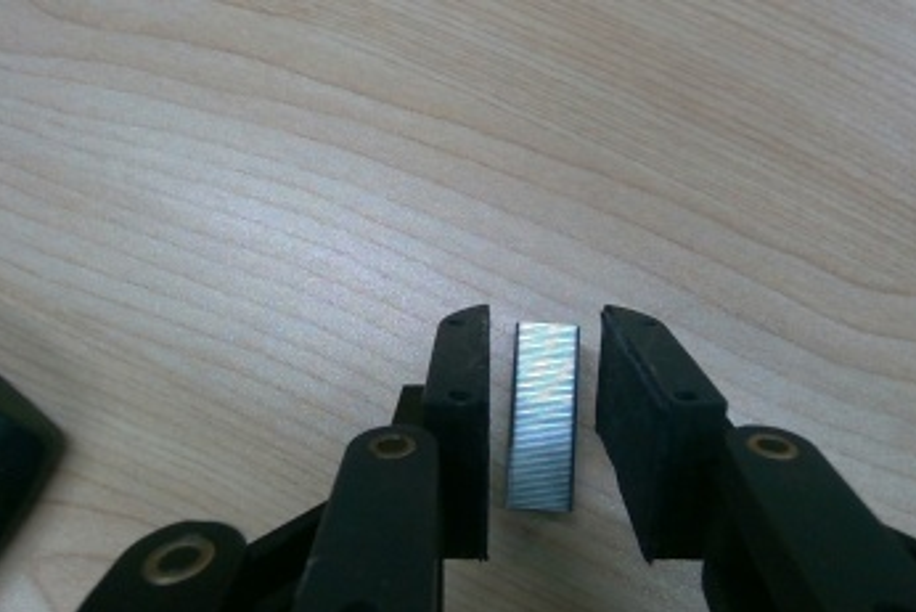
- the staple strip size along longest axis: 34 millimetres
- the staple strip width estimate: 12 millimetres
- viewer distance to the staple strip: 110 millimetres
